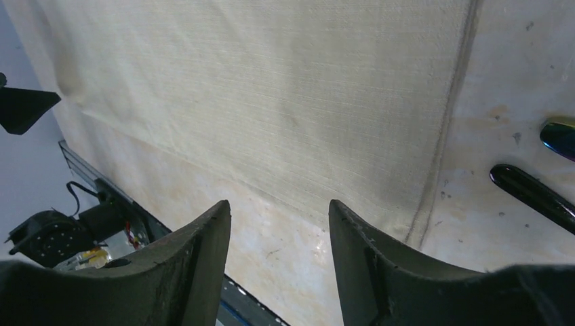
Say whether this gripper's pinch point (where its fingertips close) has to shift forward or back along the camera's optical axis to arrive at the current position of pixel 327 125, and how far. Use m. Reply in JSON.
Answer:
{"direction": "forward", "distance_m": 0.025}

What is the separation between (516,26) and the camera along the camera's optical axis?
103mm

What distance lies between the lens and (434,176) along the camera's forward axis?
14.5cm

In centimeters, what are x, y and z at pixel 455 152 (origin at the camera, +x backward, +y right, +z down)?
(-13.3, 7.7, -0.6)

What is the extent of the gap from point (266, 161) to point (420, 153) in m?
0.115

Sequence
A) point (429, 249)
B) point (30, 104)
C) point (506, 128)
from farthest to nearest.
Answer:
point (30, 104) → point (429, 249) → point (506, 128)

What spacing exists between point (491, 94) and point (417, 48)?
1.39 inches

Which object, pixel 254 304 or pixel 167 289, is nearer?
pixel 167 289

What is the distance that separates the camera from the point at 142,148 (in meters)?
0.376

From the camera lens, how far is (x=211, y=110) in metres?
0.242

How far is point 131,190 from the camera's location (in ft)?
1.573

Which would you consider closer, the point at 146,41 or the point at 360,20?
the point at 360,20

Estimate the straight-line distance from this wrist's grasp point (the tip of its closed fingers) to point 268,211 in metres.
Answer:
0.104

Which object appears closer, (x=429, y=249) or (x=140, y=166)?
(x=429, y=249)

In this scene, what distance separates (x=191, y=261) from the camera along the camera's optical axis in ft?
0.279

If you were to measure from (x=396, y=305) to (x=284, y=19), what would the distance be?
0.498 ft

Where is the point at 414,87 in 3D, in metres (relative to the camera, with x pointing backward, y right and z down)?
(-0.134, 0.058, -0.035)

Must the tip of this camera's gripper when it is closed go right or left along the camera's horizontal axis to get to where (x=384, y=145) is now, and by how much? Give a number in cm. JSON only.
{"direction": "right", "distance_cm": 5.5}

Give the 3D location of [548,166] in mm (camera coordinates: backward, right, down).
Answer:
(-114, 102, 1)

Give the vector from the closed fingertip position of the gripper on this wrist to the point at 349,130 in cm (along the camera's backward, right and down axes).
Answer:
(-1.6, 3.9, -4.0)

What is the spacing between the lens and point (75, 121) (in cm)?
53.2

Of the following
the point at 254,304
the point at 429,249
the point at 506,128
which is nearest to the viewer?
the point at 506,128

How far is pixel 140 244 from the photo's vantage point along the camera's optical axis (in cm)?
54.0

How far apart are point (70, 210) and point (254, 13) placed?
843 millimetres

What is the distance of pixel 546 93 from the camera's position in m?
0.105

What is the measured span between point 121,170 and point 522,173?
50.5cm

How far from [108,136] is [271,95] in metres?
0.364
